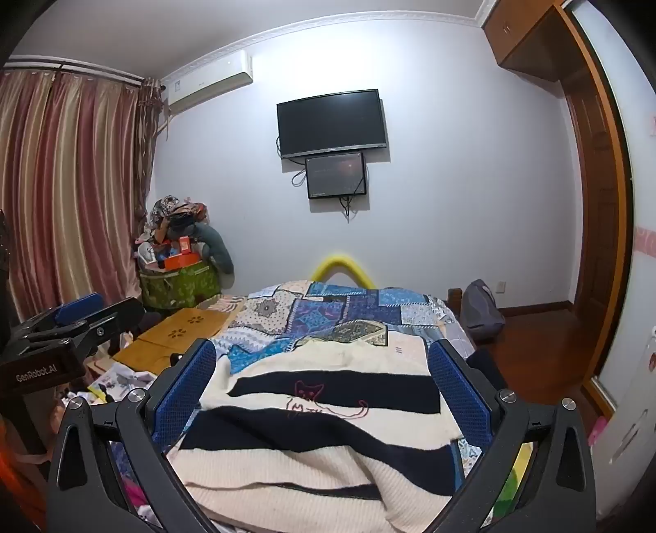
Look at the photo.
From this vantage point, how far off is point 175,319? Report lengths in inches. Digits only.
41.3
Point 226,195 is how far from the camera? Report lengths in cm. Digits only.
188.8
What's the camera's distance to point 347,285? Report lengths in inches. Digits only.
73.2
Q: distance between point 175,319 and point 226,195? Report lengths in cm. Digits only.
119.1
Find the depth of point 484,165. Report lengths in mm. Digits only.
1430
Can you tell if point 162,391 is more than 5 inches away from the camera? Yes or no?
no
